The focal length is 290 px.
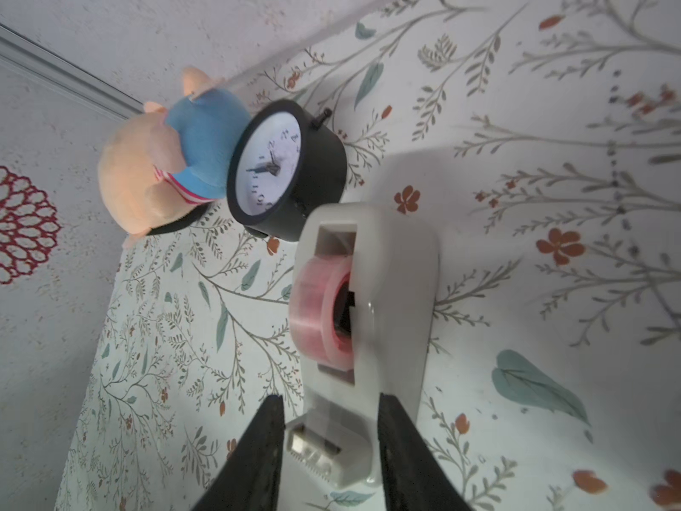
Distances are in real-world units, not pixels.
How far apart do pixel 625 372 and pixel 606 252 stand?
0.04 m

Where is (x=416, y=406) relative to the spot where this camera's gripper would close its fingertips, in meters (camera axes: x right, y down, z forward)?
(0.039, 0.018, 0.043)

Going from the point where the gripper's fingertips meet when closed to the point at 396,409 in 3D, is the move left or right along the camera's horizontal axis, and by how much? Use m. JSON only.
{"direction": "right", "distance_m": 0.019}

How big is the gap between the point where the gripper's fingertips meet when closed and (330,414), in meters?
0.05

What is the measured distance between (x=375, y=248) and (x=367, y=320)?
0.090 feet

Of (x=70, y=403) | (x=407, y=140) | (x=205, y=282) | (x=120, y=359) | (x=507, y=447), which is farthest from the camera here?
(x=70, y=403)

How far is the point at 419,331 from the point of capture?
0.14m

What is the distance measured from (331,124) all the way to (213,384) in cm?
22.6

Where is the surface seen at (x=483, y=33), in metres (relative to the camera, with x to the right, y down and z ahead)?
(0.079, -0.115, 0.159)

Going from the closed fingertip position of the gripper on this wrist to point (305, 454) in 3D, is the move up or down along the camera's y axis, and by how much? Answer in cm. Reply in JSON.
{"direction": "down", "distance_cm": 3.1}

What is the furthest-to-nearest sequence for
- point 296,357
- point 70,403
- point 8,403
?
1. point 70,403
2. point 8,403
3. point 296,357

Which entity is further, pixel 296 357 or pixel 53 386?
pixel 53 386

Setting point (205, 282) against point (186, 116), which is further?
point (205, 282)

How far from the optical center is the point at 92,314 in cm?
50.0

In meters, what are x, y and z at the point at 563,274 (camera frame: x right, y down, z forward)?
(0.090, 0.007, 0.119)

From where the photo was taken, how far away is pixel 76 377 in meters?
0.49

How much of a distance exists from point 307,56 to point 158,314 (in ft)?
1.03

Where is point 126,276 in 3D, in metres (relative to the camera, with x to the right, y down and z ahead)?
(-0.338, 0.031, 0.437)

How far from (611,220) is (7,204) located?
0.68 m

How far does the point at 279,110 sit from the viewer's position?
0.640ft

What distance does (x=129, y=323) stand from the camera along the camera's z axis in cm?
39.0

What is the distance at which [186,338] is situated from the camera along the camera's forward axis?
0.29 metres

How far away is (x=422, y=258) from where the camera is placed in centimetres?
13.6

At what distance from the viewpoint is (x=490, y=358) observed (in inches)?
5.08

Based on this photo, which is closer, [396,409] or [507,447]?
[396,409]

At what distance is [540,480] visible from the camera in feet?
0.37

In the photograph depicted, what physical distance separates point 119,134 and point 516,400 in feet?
1.07
